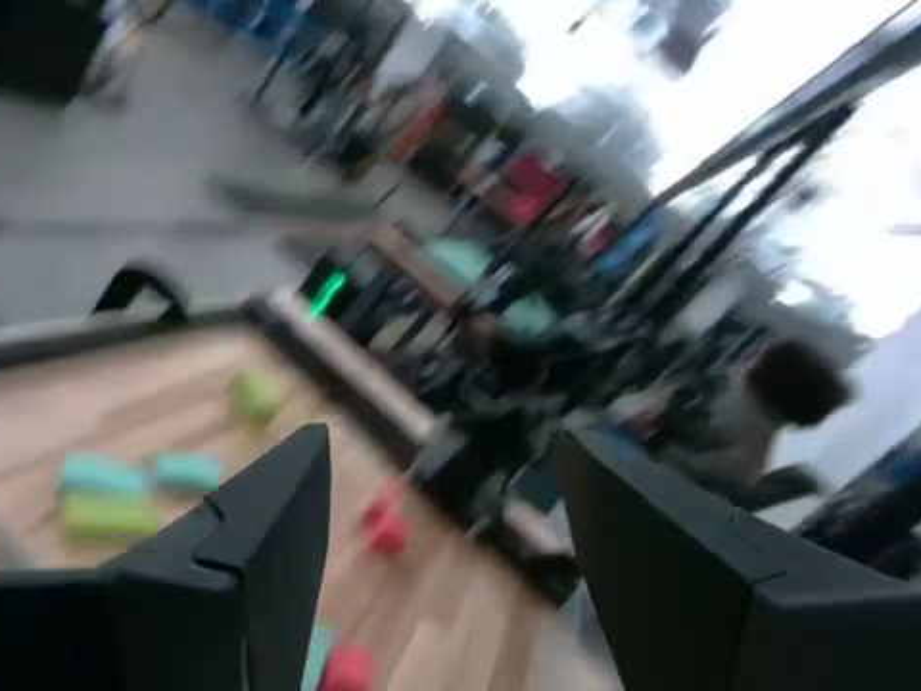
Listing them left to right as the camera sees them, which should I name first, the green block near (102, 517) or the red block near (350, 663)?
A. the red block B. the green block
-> B
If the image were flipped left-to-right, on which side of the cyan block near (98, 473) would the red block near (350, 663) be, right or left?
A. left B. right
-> A
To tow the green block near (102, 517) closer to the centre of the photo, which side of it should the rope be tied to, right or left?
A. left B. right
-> B
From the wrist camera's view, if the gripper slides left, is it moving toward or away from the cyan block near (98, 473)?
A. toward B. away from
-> A
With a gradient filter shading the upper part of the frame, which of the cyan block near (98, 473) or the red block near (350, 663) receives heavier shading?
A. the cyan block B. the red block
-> A
